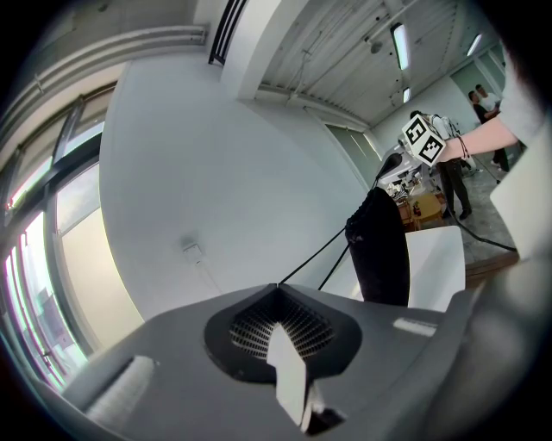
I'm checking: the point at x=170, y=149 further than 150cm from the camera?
Nope.

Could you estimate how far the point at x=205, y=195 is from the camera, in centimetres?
Depth: 64.4cm.

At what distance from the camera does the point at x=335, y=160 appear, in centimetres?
About 142.8cm from the camera.

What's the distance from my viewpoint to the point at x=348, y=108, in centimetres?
242.9cm or so.

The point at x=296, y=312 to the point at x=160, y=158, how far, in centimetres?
Best guess: 94.3cm.

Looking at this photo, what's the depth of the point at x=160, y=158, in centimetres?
Roughly 56.8cm from the viewpoint.

